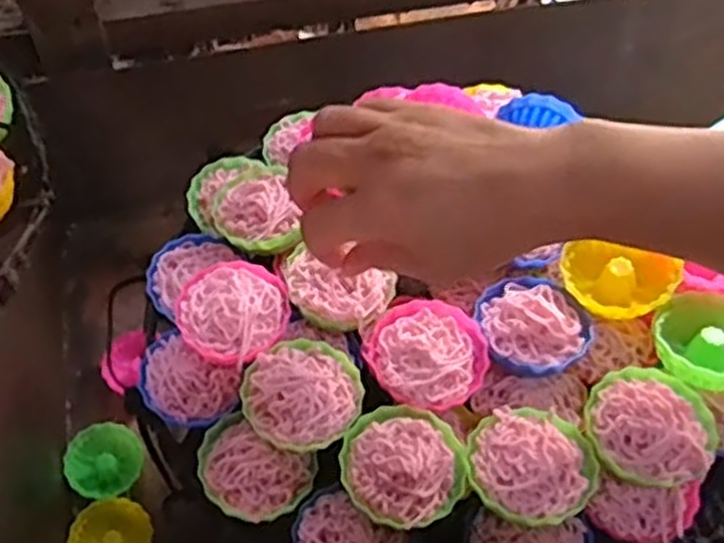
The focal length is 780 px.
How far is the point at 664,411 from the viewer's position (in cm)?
39.0

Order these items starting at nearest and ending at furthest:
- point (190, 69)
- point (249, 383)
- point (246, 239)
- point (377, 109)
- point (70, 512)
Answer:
point (377, 109), point (249, 383), point (246, 239), point (70, 512), point (190, 69)

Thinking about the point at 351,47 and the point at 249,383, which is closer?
the point at 249,383

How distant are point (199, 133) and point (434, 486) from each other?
473 millimetres

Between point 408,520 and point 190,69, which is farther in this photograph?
point 190,69

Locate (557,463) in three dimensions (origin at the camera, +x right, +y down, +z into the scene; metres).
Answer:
(0.091, 0.090, 0.370)

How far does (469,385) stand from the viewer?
1.342ft

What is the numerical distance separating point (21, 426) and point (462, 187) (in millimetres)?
360

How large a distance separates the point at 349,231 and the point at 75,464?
14.89 inches

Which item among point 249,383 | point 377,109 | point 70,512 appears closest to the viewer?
point 377,109

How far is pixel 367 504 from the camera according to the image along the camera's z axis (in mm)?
365

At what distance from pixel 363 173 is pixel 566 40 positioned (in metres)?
0.472

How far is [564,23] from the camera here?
73.4 centimetres

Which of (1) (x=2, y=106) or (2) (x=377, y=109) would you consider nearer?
(2) (x=377, y=109)

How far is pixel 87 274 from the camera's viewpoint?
2.377 feet

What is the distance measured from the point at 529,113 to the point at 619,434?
8.79 inches

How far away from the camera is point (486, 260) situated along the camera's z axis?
345 mm

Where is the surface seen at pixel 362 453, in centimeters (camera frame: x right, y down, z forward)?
(0.0, 8.9, 37.9)

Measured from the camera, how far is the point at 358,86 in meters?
0.736

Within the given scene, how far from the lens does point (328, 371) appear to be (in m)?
0.405

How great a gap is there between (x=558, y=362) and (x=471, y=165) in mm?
138

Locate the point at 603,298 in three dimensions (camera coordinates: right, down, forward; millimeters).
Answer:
(137, 16, 458)

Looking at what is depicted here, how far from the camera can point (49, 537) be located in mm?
540
